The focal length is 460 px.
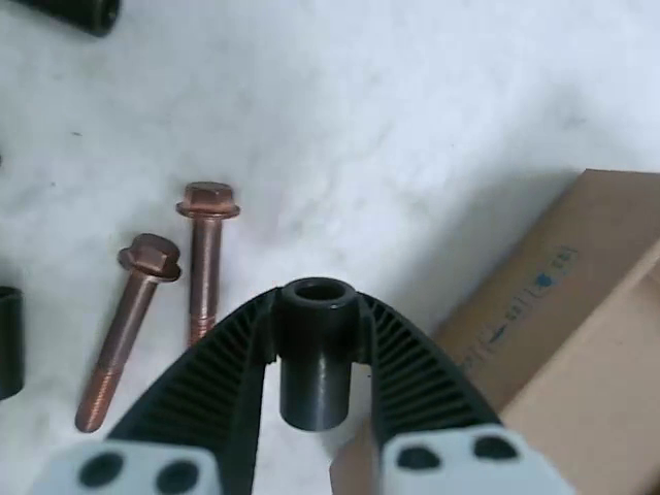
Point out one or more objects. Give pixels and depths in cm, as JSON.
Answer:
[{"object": "black sleeve", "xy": [315, 361], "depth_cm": 12.0}, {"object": "cardboard box", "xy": [578, 310], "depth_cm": 12.8}]

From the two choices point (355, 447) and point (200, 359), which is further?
point (355, 447)

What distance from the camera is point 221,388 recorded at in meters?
0.095

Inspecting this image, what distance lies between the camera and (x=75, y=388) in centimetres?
17.1

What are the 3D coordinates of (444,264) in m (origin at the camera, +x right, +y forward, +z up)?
(0.040, 0.178, -0.006)

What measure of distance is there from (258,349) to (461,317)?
8.9 centimetres

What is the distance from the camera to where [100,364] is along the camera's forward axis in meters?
0.163

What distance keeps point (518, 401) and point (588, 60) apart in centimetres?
12.6

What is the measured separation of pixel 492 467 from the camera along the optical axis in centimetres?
7.3

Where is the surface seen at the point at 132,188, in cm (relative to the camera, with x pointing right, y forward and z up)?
(-7.2, 16.1, 2.1)

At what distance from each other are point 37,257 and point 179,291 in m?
0.049

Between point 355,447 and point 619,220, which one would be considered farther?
point 355,447

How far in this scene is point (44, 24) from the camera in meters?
0.150

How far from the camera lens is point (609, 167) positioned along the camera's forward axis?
178 millimetres

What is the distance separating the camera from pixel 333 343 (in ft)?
0.392

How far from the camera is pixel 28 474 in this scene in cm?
17.5

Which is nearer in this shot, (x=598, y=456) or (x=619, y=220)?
(x=619, y=220)

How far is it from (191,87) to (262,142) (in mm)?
29
